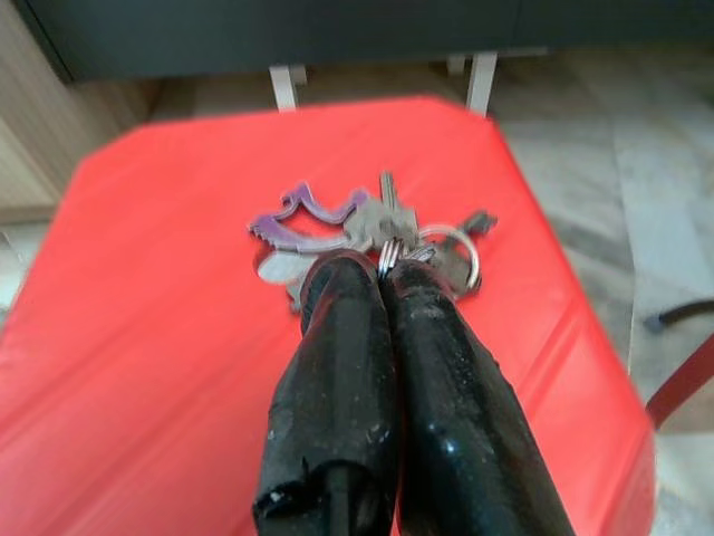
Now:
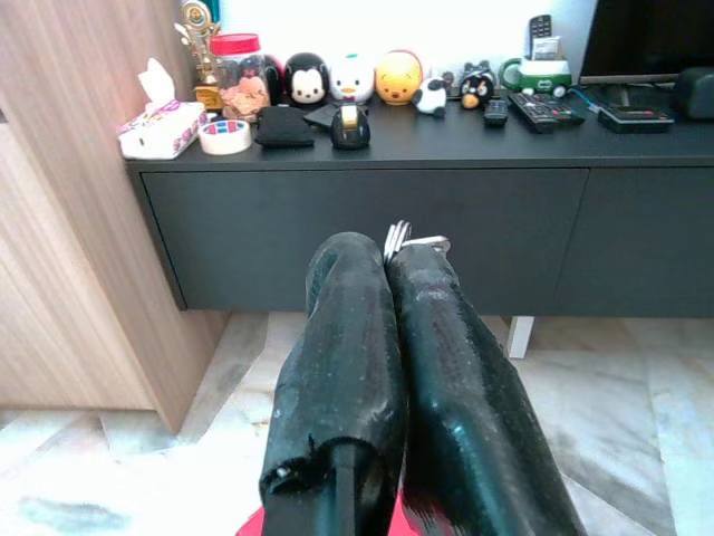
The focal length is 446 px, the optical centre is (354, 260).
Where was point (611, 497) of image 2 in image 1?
[572, 242]
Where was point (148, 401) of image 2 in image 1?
[46, 193]
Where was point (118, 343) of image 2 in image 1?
out of view
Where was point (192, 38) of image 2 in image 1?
out of view
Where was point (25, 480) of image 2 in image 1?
out of view
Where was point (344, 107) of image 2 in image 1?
out of view
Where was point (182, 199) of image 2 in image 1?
out of view
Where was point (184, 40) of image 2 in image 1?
out of view
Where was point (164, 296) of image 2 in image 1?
[33, 57]
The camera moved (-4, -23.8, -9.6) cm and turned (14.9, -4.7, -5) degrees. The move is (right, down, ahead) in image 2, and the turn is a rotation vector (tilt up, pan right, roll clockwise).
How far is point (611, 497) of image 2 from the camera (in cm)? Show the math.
In image 1: (572, 242)
Lens distortion: small
Corrected for the turn = (572, 242) rotated by (-14.9, 4.7, 5) degrees = (623, 384)
Shift in y = 384 - 497 = -113 px
Pixels from centre = 384 - 260 = 124 px
Depth = (focal length · move down - pixels from centre · move ahead) / shift = (446 · (-23.8) - 124 · (-9.6)) / (-113) = (-10614.8 - (-1190.4)) / (-113) = -9424.4 / (-113) = 83.4 cm
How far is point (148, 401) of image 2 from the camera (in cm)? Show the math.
In image 1: (46, 193)
Lens distortion: small
Corrected for the turn = (46, 193) rotated by (-14.9, 4.7, 5) degrees = (102, 287)
Shift in y = 287 - 401 = -114 px
Pixels from centre = 287 - 260 = 27 px
Depth = (focal length · move down - pixels from centre · move ahead) / shift = (446 · (-23.8) - 27 · (-9.6)) / (-114) = (-10614.8 - (-259.2)) / (-114) = -10355.6 / (-114) = 90.8 cm
